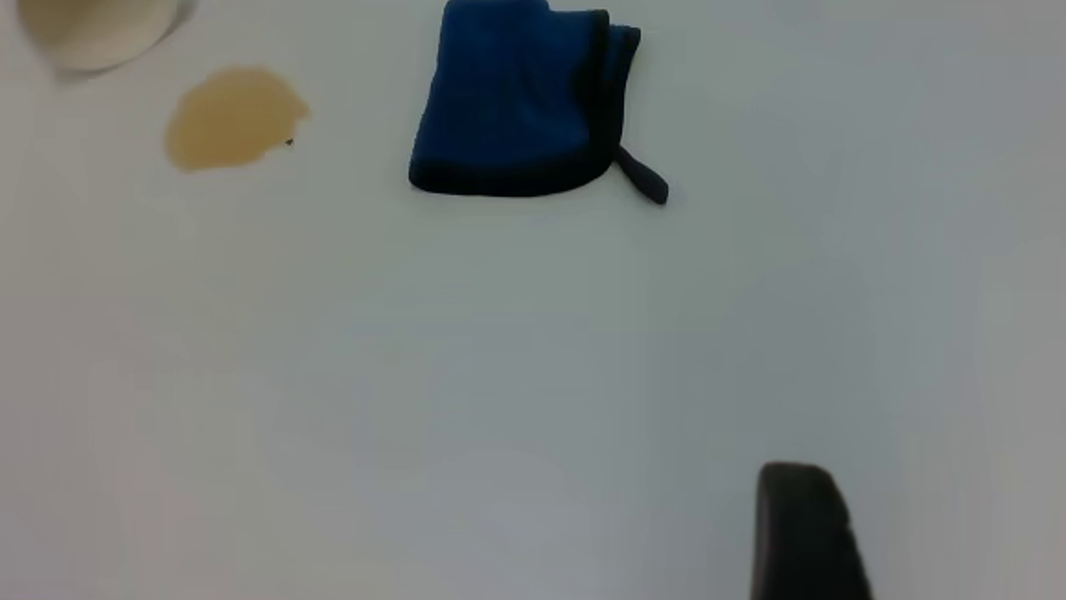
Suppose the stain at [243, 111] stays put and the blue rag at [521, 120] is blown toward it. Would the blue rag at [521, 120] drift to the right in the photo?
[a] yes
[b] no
[b] no
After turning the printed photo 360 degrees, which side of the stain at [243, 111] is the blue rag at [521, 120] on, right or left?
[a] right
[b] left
[a] right
